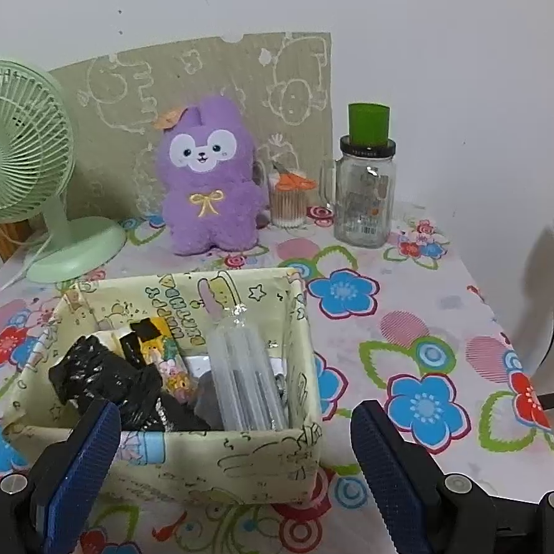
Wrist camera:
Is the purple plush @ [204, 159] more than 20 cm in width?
no
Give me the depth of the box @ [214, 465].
19.7 cm
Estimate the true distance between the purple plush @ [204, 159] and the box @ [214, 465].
39.4 cm
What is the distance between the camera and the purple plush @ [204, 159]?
47.5 cm
